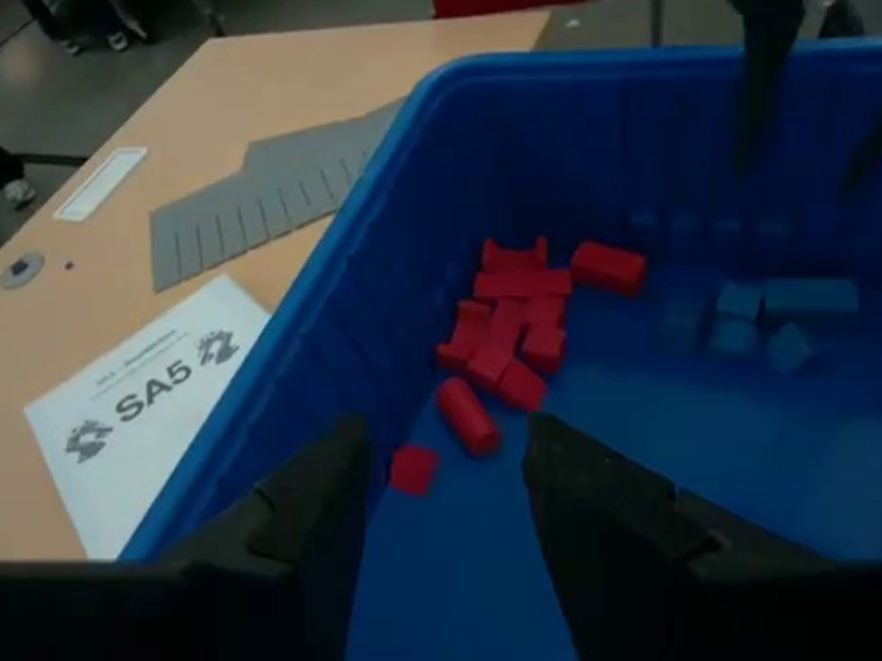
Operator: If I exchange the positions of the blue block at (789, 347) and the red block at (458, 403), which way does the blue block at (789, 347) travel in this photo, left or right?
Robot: Left.
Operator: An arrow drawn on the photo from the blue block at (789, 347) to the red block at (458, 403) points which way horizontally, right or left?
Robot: Left.
